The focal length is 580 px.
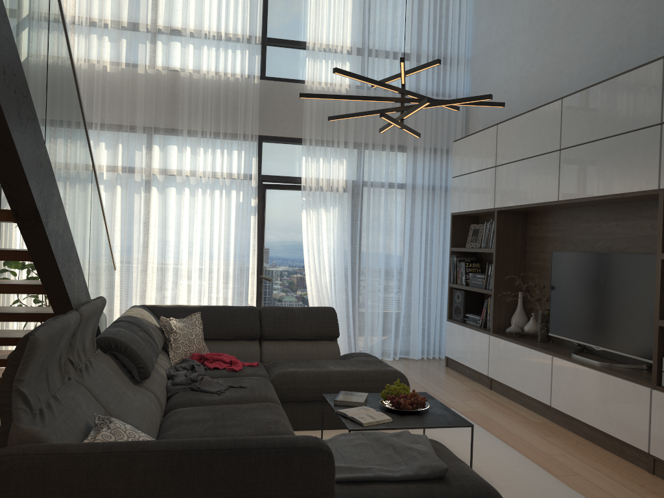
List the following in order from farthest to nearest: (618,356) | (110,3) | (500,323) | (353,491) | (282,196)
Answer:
1. (282,196)
2. (110,3)
3. (500,323)
4. (618,356)
5. (353,491)

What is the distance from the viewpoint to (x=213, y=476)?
69.8 inches

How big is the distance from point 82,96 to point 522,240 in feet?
14.9

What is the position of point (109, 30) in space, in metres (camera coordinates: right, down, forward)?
(-2.26, -2.21, 5.82)

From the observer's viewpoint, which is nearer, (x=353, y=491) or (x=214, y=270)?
(x=353, y=491)

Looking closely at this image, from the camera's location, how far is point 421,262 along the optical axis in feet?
21.8

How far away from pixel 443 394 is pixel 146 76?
4.38 m

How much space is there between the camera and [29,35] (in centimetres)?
223

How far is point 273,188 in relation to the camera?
667cm

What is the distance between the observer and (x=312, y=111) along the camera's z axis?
630 centimetres

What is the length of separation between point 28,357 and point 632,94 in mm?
3648

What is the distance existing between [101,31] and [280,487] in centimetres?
543

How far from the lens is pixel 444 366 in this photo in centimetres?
634

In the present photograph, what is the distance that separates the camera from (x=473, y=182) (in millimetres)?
5797

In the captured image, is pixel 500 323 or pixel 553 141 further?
pixel 500 323

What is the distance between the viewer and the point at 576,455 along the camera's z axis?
3687 millimetres

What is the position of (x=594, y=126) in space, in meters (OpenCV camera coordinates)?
(1.83, -0.85, 4.00)

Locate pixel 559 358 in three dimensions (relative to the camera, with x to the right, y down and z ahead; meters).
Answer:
(1.70, 0.82, 4.30)

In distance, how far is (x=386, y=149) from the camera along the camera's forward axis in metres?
6.51

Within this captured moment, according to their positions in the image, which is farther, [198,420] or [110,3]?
[110,3]

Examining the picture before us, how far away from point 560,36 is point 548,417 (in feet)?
10.6

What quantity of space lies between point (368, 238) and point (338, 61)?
1990mm

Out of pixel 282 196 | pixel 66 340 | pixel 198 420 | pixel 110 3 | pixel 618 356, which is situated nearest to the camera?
pixel 66 340
